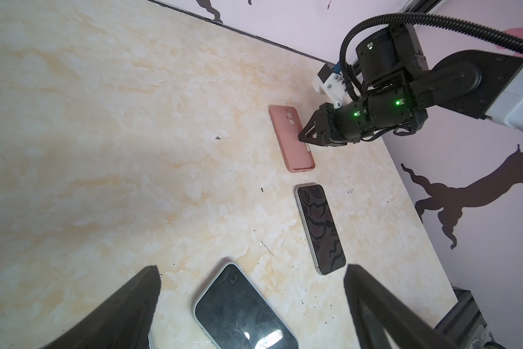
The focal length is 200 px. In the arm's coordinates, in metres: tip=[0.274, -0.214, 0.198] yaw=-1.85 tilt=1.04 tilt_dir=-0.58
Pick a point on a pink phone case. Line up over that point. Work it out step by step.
Pink phone case: at (297, 155)
Where the gripper would land: (183, 279)
Error right in the image ≈ 0.202 m
Error up in the image ≈ 0.219 m
Image right, in the arm's axes = (cos(yaw), sin(yaw)) = (cos(-1.85), sin(-1.85)) = (-0.276, -0.961)
Image up, in the arm's axes = (-sin(yaw), cos(yaw)) = (0.961, -0.276)
Move = error right × image right + error up × image up = 0.202 × (-0.276, -0.961) + 0.219 × (0.961, -0.276) = (0.155, -0.255) m
Target = tip + move = (0.274, -0.214) + (0.155, -0.255) = (0.429, -0.469) m
Length of the move = √(0.155² + (-0.255)²) = 0.298 m
Lined up already (within 0.02 m)? 0.298 ≥ 0.02, so no
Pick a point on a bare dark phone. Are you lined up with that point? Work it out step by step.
Bare dark phone: at (324, 241)
Where the gripper would land: (183, 279)
Error right in the image ≈ 0.241 m
Error up in the image ≈ 0.058 m
Image right, in the arm's axes = (cos(yaw), sin(yaw)) = (cos(-1.85), sin(-1.85)) = (-0.276, -0.961)
Image up, in the arm's axes = (-sin(yaw), cos(yaw)) = (0.961, -0.276)
Move = error right × image right + error up × image up = 0.241 × (-0.276, -0.961) + 0.058 × (0.961, -0.276) = (-0.011, -0.248) m
Target = tip + move = (0.274, -0.214) + (-0.011, -0.248) = (0.263, -0.462) m
Length of the move = √((-0.011)² + (-0.248)²) = 0.248 m
Lined up (within 0.02 m)? 0.248 ≥ 0.02, so no
